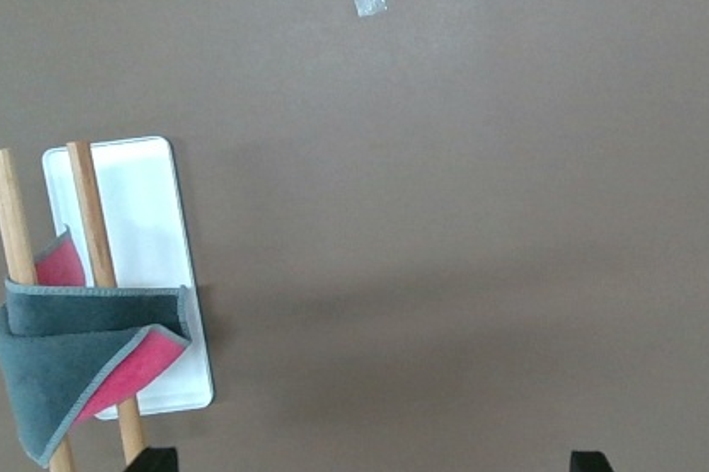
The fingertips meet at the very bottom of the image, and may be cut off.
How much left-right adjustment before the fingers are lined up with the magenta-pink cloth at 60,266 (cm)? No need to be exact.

26 centimetres to the left.

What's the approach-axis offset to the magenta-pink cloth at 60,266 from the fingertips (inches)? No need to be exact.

13 inches.

